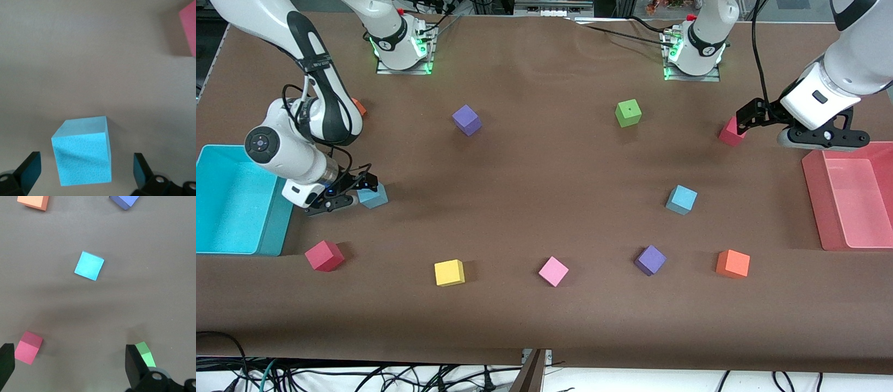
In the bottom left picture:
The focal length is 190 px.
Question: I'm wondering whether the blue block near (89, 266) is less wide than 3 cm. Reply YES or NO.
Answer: NO

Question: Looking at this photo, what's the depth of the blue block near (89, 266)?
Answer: The depth is 49.0 cm.

